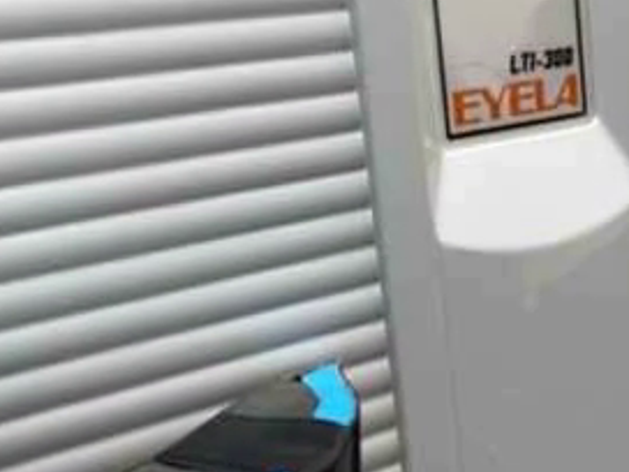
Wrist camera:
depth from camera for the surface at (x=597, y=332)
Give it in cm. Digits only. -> 22.9
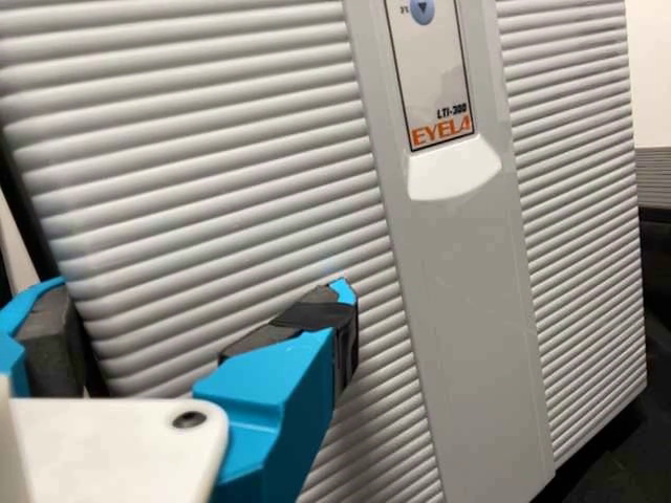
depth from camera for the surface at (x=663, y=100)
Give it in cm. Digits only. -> 61.8
